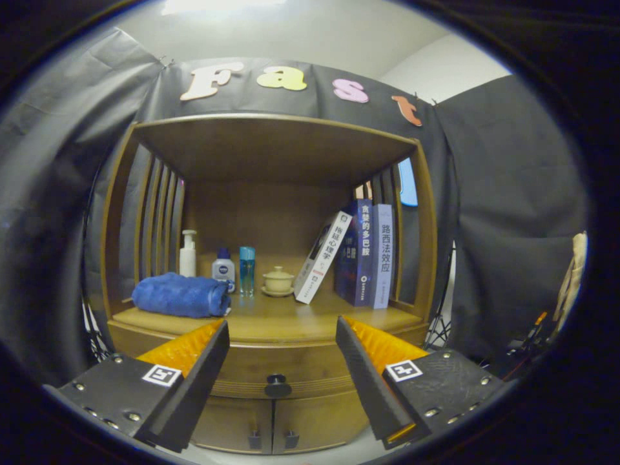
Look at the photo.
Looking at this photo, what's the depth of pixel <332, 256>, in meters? 0.466 meters from the camera.
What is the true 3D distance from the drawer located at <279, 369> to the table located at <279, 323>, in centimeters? Approximately 9.9 centimeters.
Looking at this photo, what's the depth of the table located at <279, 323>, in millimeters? Maybe 317 millimeters.
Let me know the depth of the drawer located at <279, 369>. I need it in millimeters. Roughly 230 millimeters.
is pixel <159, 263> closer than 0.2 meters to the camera No.
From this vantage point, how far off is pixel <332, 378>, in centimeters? Its depth is about 24.5 centimeters.
